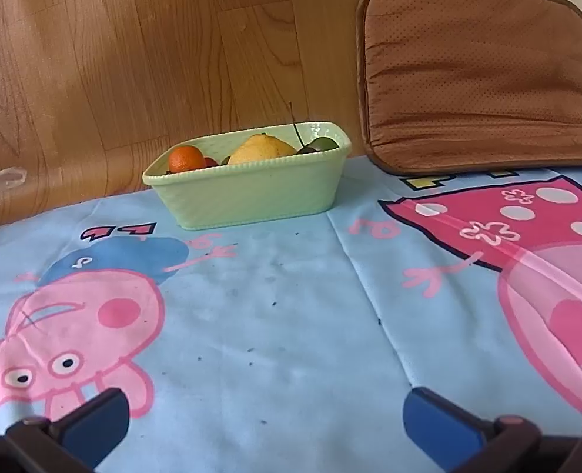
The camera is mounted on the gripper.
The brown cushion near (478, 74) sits 20.2 inches from the camera.
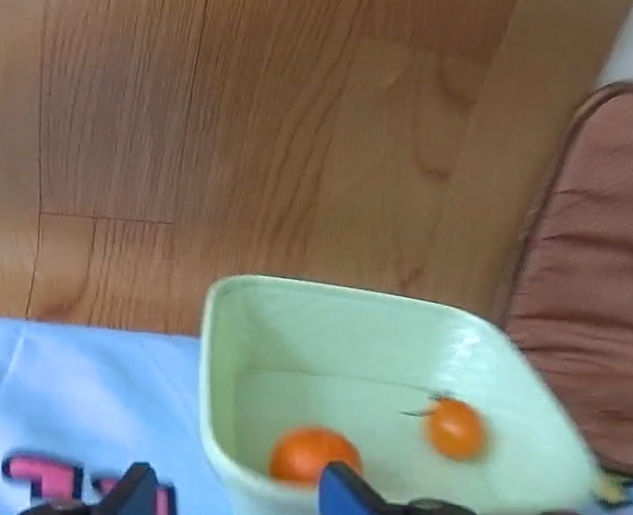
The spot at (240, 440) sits 11.4 inches from the camera.
